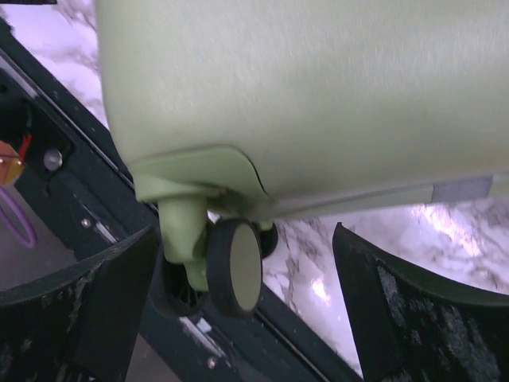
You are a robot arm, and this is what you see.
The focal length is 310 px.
- In inches, what is the displacement from the camera's optical center to the shell? Use the axes x forward, y right, z down.
= 4.4, 0.9, -1.5
- In the camera frame (x forward, y right, z down), what are the coordinates of the wheel if the origin is placed at the point where the gripper's fingertips meet? Use inches.
= 0.5, -0.1, 0.7
